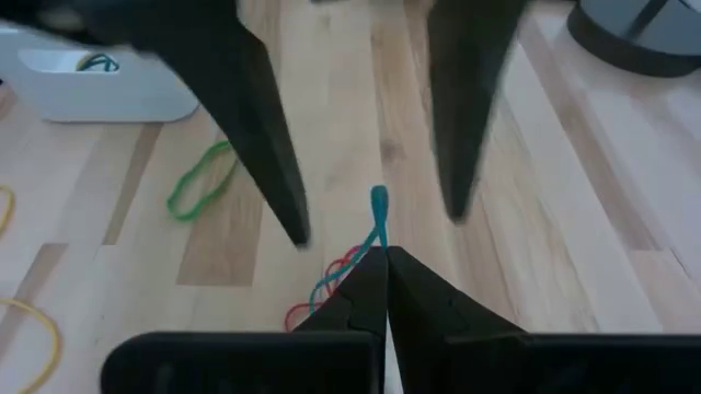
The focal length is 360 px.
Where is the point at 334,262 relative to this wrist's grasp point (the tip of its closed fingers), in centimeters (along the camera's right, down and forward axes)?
(-2.2, 2.2, 12.4)

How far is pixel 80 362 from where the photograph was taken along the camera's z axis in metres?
0.189

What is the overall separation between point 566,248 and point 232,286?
9.14 inches

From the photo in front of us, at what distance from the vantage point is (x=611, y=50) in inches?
15.45

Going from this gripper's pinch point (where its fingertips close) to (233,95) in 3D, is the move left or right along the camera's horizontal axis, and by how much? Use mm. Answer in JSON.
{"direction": "left", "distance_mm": 42}

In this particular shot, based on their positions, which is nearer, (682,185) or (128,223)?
(128,223)

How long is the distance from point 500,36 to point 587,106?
33.5cm

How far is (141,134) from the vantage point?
28.2 cm

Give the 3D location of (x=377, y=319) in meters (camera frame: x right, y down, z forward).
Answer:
(0.005, 0.021, 0.064)

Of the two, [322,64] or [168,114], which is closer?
[168,114]

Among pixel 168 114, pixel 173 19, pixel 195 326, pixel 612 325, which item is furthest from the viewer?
pixel 168 114

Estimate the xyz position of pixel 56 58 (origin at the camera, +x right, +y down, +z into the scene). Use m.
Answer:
(-0.202, -0.097, 0.241)

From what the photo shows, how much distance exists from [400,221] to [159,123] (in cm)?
21.0

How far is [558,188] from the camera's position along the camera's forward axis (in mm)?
288

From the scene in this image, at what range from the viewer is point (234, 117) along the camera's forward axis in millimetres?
97

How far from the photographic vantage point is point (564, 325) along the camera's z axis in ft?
0.734

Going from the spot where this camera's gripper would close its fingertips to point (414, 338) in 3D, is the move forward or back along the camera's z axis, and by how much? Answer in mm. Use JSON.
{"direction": "back", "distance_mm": 35}

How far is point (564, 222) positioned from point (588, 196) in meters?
0.040

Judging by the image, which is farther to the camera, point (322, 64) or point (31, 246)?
point (322, 64)

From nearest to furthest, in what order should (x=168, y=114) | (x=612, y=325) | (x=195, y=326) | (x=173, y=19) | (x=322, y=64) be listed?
(x=173, y=19), (x=195, y=326), (x=612, y=325), (x=168, y=114), (x=322, y=64)

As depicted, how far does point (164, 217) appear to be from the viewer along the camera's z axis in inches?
9.53

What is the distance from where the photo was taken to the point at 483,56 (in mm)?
90

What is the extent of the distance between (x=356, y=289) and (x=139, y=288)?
0.192 meters

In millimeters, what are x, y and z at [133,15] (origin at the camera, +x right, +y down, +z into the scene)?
(-49, -42, 80)

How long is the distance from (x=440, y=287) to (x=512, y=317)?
0.177m

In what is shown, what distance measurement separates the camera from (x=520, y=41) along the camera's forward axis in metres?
0.411

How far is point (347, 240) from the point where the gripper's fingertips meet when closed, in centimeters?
13.7
